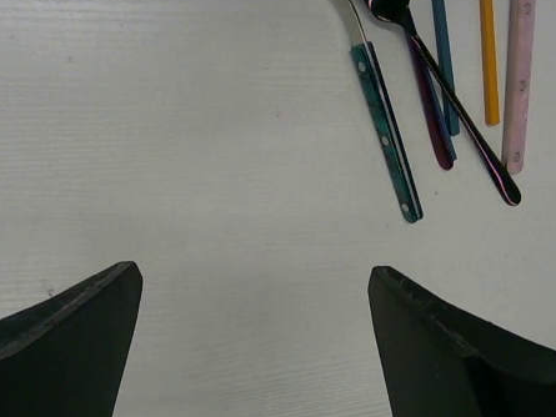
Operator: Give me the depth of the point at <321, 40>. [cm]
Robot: 27.8
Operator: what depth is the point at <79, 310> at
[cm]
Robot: 10.3
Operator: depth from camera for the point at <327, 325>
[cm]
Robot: 31.5
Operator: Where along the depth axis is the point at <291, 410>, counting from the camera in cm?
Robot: 32.0
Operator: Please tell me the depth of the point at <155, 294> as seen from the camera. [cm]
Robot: 28.0
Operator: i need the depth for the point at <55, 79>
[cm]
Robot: 24.5
